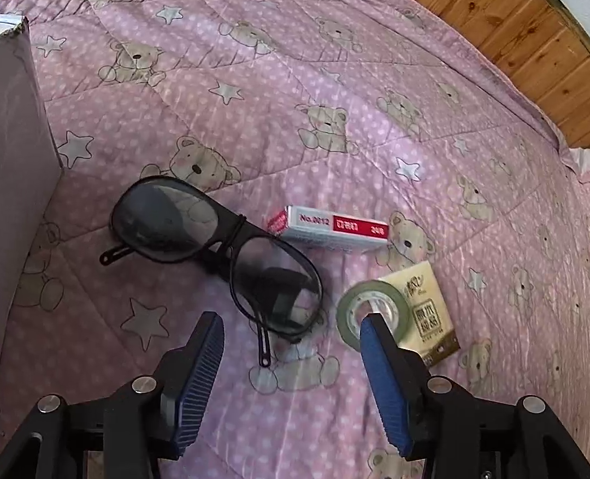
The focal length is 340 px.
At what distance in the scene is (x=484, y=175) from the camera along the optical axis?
1.182 feet

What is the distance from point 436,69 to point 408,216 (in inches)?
11.71

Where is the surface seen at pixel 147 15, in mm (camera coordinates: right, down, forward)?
(-145, -220, 252)

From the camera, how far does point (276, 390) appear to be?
0.186 meters

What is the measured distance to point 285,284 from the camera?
0.658 feet

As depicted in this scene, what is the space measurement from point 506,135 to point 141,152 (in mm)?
514

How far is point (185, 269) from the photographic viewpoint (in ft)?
0.634

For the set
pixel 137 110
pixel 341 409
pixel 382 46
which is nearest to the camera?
pixel 341 409

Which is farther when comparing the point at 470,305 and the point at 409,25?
the point at 409,25

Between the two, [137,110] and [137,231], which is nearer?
[137,231]

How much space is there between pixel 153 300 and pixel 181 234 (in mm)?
42

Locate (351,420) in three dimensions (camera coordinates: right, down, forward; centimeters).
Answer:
(3.7, 11.9, 19.5)

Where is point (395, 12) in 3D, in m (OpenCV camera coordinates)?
(0.154, -0.342, 0.408)

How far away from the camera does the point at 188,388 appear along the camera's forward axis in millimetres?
77

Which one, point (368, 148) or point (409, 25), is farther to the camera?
point (409, 25)

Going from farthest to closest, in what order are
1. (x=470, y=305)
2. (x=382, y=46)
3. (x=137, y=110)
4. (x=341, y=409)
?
(x=382, y=46) → (x=470, y=305) → (x=137, y=110) → (x=341, y=409)

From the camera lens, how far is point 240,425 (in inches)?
6.71

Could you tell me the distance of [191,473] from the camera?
0.487 feet

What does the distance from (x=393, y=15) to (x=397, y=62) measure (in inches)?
4.34

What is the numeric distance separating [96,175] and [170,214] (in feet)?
0.216

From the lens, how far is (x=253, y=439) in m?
0.170

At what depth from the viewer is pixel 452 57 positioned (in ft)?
1.428

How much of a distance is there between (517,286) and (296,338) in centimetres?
27.0
